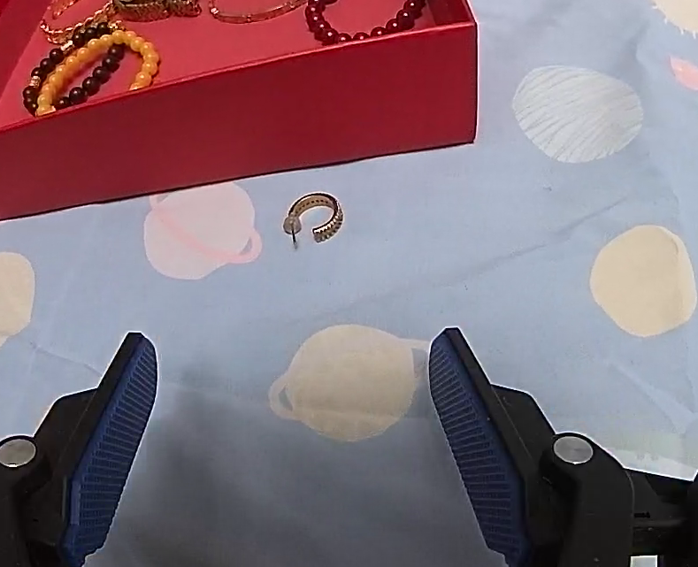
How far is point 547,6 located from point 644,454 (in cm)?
18.4

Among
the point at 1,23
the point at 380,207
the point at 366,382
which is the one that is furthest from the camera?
the point at 1,23

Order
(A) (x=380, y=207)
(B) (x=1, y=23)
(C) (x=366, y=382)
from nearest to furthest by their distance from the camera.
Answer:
(C) (x=366, y=382) < (A) (x=380, y=207) < (B) (x=1, y=23)

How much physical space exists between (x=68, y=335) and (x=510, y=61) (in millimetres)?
191

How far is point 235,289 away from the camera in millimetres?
170

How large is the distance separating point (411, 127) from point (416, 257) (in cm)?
4.3

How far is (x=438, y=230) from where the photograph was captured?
0.549ft

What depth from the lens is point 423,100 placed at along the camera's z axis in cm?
16.1

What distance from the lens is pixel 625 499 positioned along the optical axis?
0.230ft

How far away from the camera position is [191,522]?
13.6 centimetres

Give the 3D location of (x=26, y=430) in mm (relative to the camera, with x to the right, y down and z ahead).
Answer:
(-105, 53, 156)

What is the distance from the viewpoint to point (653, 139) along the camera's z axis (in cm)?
16.4

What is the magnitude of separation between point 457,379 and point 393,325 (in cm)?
4.9

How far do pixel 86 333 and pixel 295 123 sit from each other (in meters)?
0.099

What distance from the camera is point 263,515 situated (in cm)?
13.5

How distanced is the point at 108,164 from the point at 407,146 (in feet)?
0.342

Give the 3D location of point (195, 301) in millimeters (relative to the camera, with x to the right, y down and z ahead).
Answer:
(-49, 6, 170)

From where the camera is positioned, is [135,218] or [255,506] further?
[135,218]

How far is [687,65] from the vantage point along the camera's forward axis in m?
0.177

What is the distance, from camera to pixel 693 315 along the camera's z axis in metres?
0.137

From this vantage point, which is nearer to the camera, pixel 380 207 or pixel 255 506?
pixel 255 506

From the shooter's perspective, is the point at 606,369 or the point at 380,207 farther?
the point at 380,207

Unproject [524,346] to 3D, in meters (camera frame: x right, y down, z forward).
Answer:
(0.048, 0.018, 0.145)
